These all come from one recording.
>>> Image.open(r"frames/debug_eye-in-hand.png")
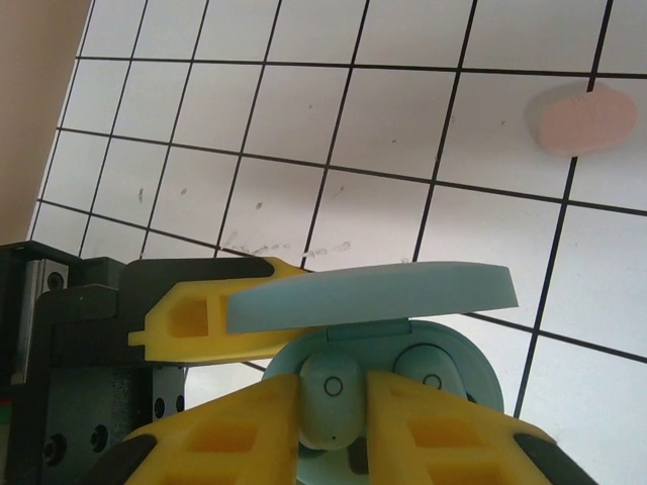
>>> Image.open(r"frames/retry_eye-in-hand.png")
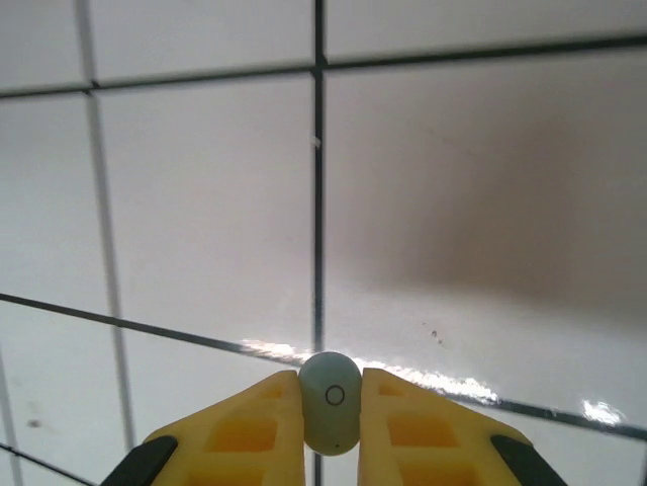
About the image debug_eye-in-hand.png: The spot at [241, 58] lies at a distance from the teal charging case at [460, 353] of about 42.6 cm.
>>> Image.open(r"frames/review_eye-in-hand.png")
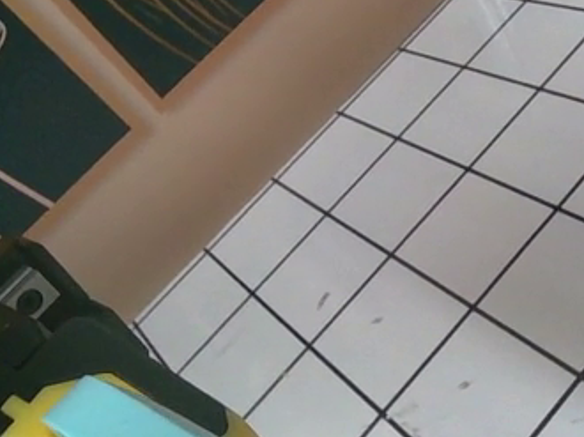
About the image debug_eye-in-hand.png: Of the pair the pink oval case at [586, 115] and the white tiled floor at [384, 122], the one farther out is the white tiled floor.
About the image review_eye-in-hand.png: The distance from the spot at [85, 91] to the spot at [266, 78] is 19.1 cm.
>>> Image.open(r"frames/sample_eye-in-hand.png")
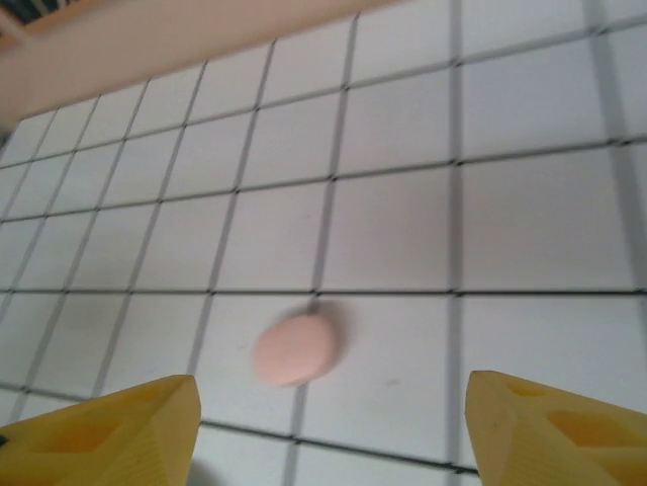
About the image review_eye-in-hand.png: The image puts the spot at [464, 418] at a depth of 44.6 cm.
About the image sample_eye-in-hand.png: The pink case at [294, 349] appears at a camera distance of 25.9 cm.
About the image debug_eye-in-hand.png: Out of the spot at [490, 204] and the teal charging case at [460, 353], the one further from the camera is the spot at [490, 204].
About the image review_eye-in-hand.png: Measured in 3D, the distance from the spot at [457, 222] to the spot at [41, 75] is 40.3 cm.
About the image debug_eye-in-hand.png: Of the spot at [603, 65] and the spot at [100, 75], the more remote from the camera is the spot at [100, 75].
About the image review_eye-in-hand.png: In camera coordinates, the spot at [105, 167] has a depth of 73.3 cm.
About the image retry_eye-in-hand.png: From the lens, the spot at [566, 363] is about 11.1 cm away.
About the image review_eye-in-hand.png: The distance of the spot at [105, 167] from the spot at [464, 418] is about 45.2 cm.
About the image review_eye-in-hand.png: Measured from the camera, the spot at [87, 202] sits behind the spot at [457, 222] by 17.9 cm.
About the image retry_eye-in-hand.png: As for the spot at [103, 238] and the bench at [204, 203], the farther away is the spot at [103, 238].
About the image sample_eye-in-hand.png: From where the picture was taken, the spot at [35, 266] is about 46.7 cm away.
